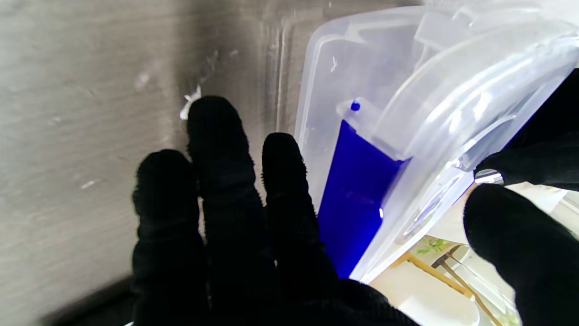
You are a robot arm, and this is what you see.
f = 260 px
pixel (71, 267) depth from viewpoint	5.9 inches
viewer distance to pixel (44, 64)	3.4 inches
spatial distance pixel (71, 267) to pixel (184, 48)	5.5 inches
depth reading for pixel (0, 56)	3.1 inches
depth at pixel (160, 85)	4.3 inches
pixel (279, 141) z distance from camera	4.6 inches
